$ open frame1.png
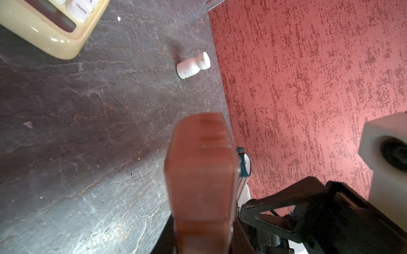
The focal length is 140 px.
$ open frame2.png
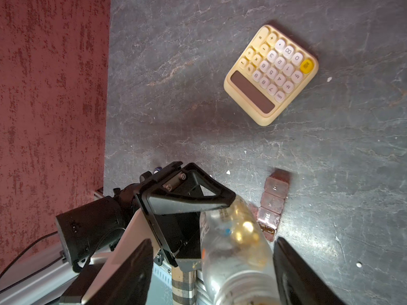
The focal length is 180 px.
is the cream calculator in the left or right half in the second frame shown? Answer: right
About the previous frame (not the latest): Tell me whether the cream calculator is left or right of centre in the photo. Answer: left
